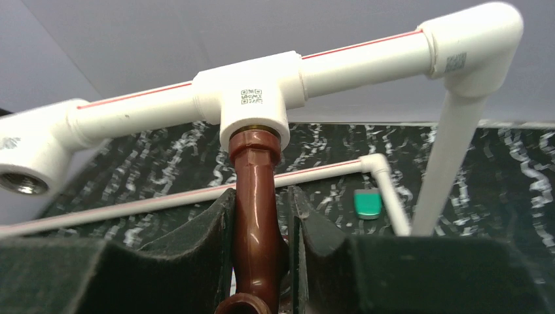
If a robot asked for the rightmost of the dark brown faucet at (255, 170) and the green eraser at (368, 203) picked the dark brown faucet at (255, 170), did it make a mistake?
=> yes
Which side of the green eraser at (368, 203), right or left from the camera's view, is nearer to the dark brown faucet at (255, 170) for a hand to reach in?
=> left
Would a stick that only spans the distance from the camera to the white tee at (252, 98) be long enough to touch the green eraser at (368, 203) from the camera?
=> no
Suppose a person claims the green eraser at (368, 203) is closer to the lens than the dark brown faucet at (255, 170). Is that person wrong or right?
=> wrong
